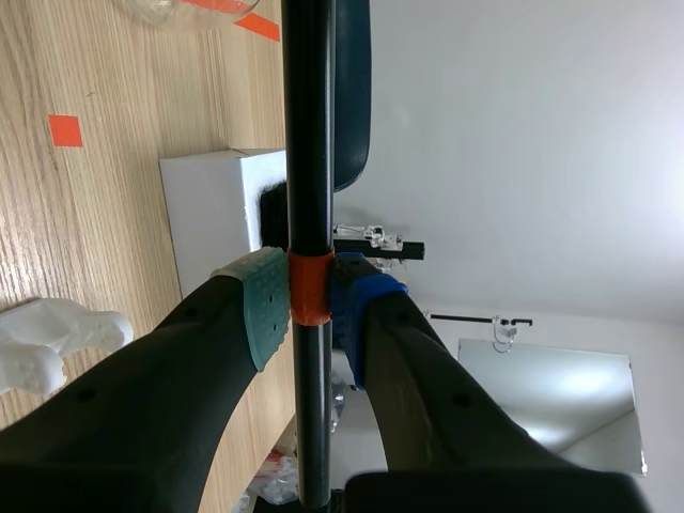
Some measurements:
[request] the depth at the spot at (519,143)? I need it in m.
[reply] Roughly 1.519 meters.
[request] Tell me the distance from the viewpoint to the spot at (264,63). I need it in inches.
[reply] Roughly 19.6 inches.
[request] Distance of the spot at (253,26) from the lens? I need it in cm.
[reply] Roughly 46.9 centimeters.
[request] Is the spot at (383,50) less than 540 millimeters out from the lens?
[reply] Nope.
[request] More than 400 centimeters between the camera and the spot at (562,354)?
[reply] Nope.
